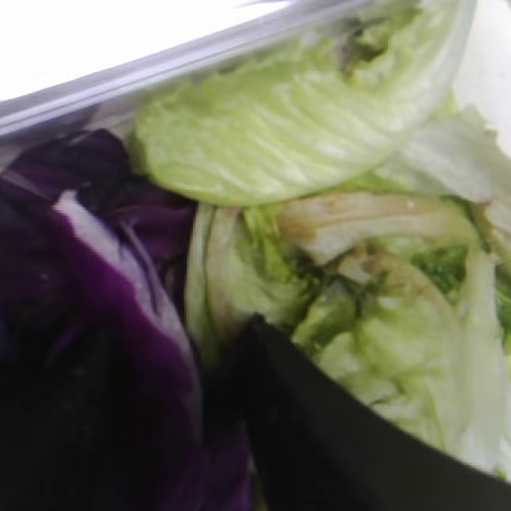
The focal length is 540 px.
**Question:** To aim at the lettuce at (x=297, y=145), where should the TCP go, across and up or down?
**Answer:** 25mm to the right / 47mm up

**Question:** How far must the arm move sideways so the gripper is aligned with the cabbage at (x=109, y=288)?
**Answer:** 15mm to the left

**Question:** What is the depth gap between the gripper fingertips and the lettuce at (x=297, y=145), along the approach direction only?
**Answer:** 12mm

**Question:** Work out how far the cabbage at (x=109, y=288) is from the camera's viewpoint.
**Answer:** 113mm

